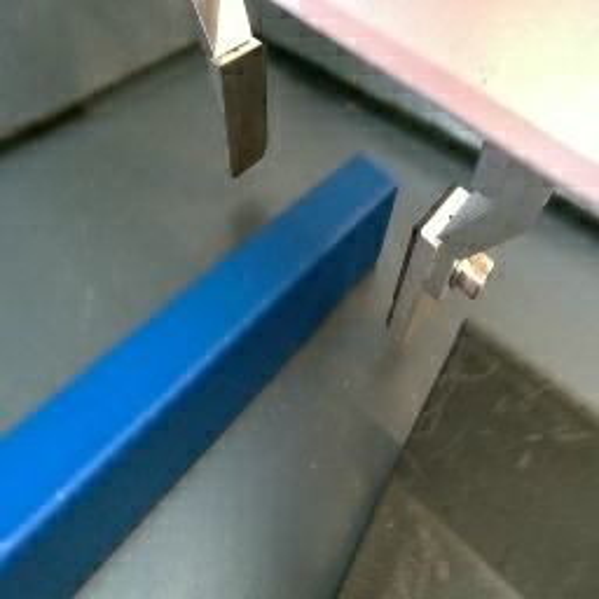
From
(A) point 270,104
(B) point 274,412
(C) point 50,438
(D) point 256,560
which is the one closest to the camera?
(C) point 50,438

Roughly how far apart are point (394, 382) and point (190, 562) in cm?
7.9

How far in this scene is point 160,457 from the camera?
0.309 ft

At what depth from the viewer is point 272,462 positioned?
0.11 metres

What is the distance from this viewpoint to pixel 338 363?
134 millimetres

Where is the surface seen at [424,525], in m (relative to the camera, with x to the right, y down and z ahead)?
(0.037, 0.047, 0.101)

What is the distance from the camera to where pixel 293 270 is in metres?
0.11

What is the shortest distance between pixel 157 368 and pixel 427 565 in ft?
0.26

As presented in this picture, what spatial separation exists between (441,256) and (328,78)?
0.17m

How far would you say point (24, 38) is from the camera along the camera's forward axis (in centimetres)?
17.9

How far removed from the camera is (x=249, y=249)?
11.3 centimetres

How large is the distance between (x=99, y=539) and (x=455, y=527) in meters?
0.09

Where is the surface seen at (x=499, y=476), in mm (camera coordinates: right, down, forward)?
(55, 35, 96)

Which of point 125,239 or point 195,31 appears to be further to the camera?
point 195,31

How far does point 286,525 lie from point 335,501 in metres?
0.02

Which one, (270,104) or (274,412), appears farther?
(270,104)

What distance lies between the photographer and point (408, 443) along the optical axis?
0.349 ft

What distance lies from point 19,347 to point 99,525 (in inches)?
2.74

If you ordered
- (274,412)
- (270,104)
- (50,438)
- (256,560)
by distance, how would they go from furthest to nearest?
1. (270,104)
2. (274,412)
3. (256,560)
4. (50,438)

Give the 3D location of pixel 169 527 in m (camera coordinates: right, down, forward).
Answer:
(-0.035, 0.048, 0.103)

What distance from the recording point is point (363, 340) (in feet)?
0.46

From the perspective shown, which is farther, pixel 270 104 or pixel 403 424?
pixel 270 104

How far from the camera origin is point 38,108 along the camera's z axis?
18.3 centimetres
